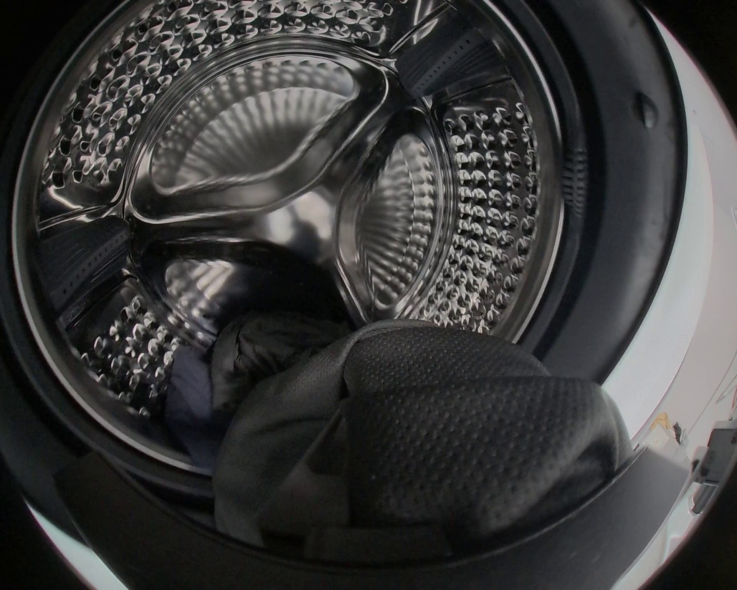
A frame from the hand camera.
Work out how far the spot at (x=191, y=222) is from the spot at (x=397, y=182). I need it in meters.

0.275

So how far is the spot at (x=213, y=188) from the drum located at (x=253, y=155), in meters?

0.060

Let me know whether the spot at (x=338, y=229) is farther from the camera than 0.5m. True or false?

False.

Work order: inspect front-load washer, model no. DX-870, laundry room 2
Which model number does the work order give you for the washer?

The work order gives the model number as DX-870.

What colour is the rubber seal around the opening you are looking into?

Dark grey or black

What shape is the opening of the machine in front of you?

The opening is round.

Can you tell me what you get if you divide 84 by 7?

84 divided by 7 is 12.

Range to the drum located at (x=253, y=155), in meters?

0.176

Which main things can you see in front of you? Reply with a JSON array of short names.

["washing machine drum", "door seal", "dark mesh-textured fabric", "navy fabric"]

